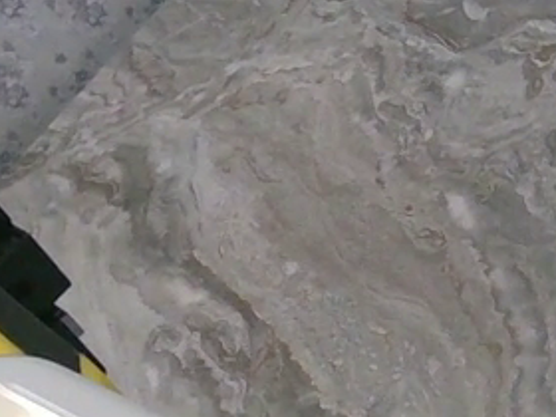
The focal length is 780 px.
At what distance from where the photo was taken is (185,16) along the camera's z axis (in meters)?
0.760

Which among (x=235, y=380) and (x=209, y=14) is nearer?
(x=235, y=380)

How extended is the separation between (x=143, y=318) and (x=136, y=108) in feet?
0.771

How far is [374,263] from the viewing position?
0.478 m

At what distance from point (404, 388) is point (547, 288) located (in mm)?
94

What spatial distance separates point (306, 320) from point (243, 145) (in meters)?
0.179

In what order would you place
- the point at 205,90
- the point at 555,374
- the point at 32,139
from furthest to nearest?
the point at 32,139 → the point at 205,90 → the point at 555,374

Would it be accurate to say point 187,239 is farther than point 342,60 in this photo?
No

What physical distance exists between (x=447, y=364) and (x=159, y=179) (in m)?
0.303

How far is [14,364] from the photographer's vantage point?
4.03 inches

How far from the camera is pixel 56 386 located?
0.321 ft

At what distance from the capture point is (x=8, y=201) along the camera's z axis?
0.710m

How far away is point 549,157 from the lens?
0.465 meters

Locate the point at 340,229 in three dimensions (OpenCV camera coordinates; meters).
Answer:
(0.041, 0.014, 0.507)

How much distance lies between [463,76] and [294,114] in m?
0.129

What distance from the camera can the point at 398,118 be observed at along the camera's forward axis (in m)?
0.544

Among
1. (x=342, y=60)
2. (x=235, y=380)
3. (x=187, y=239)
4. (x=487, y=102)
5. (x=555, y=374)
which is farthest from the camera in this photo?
(x=342, y=60)

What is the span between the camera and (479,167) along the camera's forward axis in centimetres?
48.6

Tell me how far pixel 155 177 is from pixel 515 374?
13.46 inches

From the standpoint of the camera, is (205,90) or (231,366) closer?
(231,366)

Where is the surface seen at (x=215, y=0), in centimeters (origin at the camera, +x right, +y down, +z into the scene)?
(-5.9, -19.4, 75.2)

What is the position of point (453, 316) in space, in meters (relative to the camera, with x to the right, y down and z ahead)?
(0.098, 0.061, 0.430)

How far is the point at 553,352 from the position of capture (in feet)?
1.282
